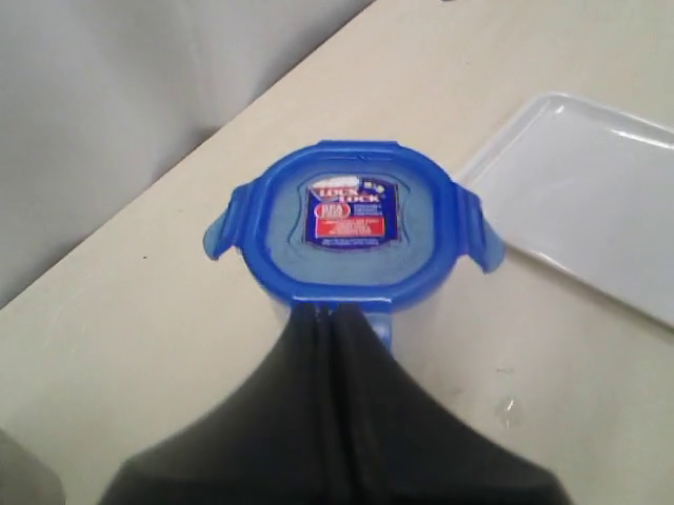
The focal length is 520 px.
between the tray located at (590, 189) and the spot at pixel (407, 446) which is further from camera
the tray located at (590, 189)
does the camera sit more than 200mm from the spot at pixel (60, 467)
yes
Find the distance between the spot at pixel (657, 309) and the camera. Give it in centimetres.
34.0cm
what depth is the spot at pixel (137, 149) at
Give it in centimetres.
44.7cm
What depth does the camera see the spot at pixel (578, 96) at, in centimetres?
48.3cm
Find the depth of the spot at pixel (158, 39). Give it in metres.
0.415m
